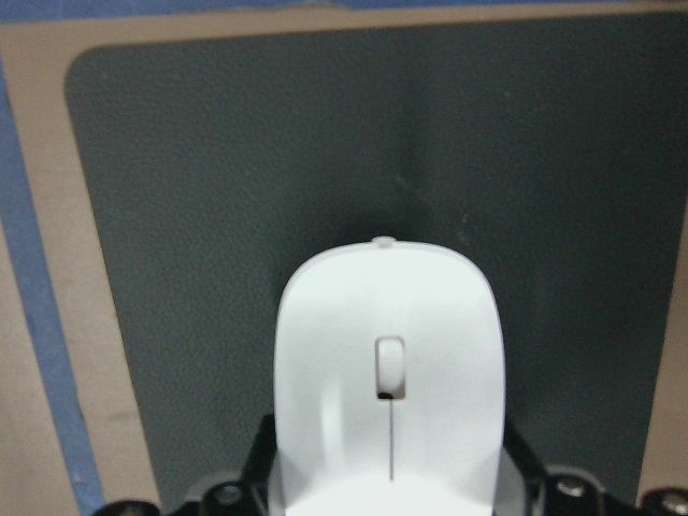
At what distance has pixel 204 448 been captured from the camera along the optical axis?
16.2cm

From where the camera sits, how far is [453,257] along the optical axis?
12.4 centimetres

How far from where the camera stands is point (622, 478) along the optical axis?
0.562 ft

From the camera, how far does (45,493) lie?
167mm

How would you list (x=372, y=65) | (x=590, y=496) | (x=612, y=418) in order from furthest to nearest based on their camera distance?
(x=612, y=418) → (x=372, y=65) → (x=590, y=496)

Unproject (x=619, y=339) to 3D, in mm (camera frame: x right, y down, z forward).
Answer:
(84, 25, 153)

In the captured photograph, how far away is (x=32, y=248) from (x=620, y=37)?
16.6cm

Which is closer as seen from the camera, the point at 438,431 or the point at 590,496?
the point at 590,496

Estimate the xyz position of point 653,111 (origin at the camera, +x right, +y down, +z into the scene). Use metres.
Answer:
(0.081, -0.039, 0.131)

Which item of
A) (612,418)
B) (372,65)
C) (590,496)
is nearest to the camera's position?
(590,496)

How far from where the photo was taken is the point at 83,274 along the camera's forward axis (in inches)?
5.60

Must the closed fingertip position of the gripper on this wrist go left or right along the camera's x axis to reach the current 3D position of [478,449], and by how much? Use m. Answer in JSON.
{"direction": "right", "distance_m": 0.023}

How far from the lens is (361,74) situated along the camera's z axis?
127mm

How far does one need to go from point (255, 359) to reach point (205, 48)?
0.088 m

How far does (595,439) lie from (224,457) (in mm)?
123

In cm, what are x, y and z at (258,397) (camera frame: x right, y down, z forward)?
(-2.7, 4.4, 15.7)

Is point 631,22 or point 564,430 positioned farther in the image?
point 564,430

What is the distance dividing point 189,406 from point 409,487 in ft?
0.236

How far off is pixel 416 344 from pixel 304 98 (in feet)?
0.224

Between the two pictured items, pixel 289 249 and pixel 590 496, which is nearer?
pixel 590 496

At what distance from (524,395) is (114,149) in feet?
0.460

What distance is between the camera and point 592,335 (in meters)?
0.153

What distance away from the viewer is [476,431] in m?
0.129

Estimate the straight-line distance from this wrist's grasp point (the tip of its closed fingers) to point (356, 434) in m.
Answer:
0.036

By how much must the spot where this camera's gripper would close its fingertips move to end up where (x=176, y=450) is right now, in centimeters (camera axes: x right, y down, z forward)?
(-6.7, 0.5, 0.2)

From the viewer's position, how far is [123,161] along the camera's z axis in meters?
0.132
